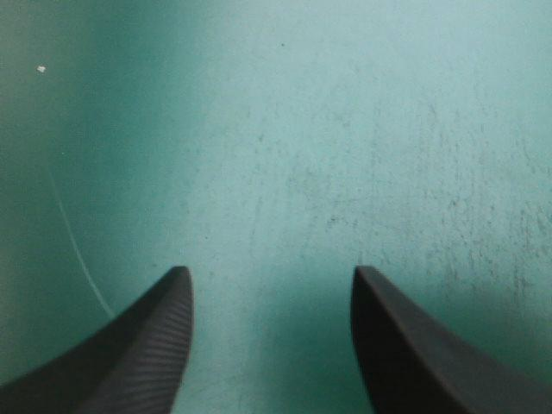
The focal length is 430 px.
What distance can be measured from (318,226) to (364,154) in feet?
0.243

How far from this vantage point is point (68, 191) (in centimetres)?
26.1

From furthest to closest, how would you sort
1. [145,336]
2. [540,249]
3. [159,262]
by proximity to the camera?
[540,249] → [159,262] → [145,336]

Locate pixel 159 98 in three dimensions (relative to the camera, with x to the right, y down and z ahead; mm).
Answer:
(-78, -61, 298)

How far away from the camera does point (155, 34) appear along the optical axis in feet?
1.021

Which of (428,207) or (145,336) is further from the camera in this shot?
(428,207)

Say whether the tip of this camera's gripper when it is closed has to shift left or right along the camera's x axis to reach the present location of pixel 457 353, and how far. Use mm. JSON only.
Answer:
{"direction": "right", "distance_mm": 31}

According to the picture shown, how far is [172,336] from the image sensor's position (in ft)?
0.319

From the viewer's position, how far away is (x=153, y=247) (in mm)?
267

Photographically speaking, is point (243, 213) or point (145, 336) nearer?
point (145, 336)

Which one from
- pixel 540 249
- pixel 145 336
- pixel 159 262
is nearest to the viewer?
pixel 145 336

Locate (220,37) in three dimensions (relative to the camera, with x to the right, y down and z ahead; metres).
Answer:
(-0.040, -0.114, 0.329)

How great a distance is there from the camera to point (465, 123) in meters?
0.384

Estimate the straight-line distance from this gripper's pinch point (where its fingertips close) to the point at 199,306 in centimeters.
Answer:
15.9

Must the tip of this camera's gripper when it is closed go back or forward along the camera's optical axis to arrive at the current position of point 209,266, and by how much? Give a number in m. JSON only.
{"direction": "forward", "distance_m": 0.155}

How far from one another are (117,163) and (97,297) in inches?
3.28

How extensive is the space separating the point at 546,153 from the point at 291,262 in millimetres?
281

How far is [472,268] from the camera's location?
1.113ft

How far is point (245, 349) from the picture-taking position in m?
0.267

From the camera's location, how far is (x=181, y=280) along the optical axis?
0.344ft

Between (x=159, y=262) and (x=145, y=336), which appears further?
(x=159, y=262)

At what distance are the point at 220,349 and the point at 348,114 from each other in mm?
202

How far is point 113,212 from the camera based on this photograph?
26.6 centimetres

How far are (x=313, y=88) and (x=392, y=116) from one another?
0.073 m

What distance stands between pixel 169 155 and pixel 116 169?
1.36 inches

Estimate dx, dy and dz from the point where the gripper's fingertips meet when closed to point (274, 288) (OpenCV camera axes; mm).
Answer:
(0, 37, 164)

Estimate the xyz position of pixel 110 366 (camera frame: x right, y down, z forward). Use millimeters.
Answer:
(-26, 30, 70)
